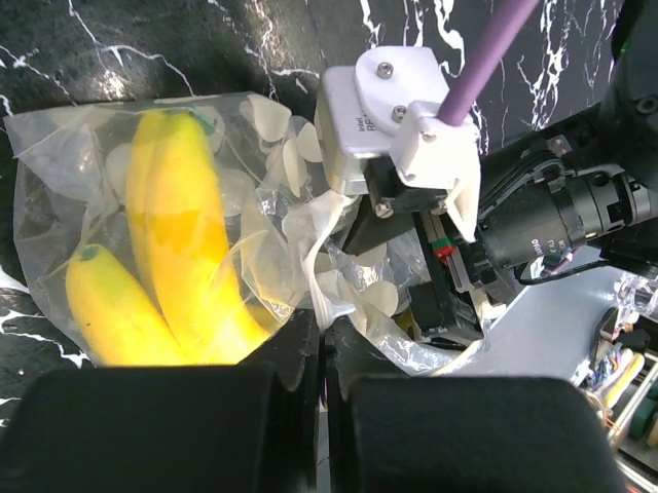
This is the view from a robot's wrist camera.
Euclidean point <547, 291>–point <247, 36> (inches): 21.3
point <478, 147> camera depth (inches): 14.7
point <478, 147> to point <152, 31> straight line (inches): 11.4
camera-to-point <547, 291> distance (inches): 22.8
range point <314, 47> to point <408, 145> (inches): 6.0
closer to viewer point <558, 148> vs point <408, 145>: point <408, 145>
